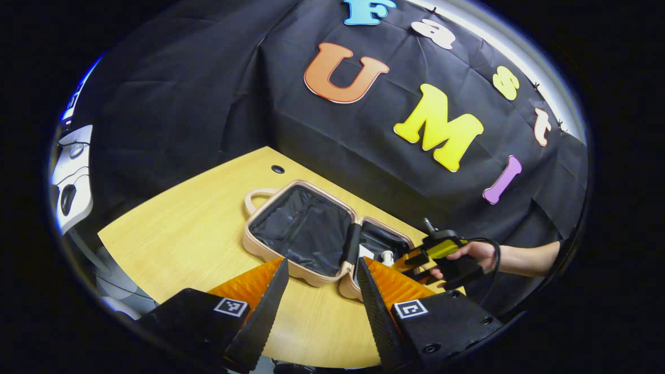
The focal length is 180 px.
Is it the case that point (407, 215) lies farther from the camera than point (333, 63)? Reply YES or NO. YES.
How much distance lies between the beige suitcase near (256, 249) and the wooden table near (194, 233), point to point (mm)? No need to be exact. 139 mm.
Need depth of the beige suitcase near (256, 249) from the camera. Measure in mm. No need to be exact. 288 mm.
Which has the larger depth value, point (397, 163) or the wooden table near (194, 233)? Point (397, 163).
Point (246, 82) is how far from the camera (mm)? No need to be exact. 553 mm.
